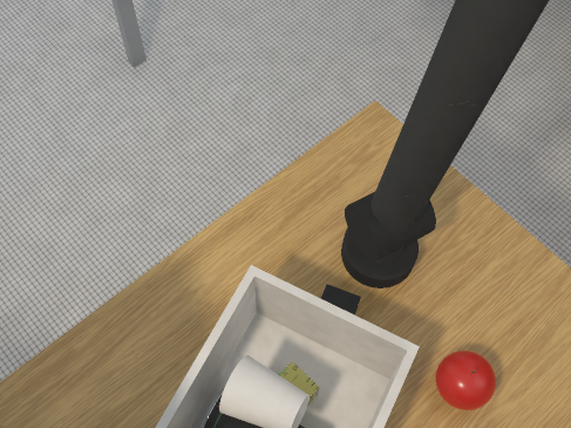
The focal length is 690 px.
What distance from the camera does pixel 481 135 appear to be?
2.057m

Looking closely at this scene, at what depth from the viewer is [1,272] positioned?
181.9 centimetres

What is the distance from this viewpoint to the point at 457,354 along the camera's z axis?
0.786 meters

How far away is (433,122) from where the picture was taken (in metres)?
0.571

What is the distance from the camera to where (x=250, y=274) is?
0.753 metres

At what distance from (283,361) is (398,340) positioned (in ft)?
0.547

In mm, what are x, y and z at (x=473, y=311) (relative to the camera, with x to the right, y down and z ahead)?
(235, 122, 866)

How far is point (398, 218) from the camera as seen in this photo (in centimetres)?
74.1

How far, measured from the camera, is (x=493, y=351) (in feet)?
2.762

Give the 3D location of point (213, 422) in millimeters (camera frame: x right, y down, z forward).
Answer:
(-76, 222, 730)

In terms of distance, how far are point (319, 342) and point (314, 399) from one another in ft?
0.222

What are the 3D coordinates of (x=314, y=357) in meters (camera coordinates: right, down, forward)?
(0.035, 0.173, 0.831)

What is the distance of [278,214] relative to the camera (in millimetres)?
925

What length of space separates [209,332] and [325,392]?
159 mm

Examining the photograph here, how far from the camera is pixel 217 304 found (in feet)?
2.831
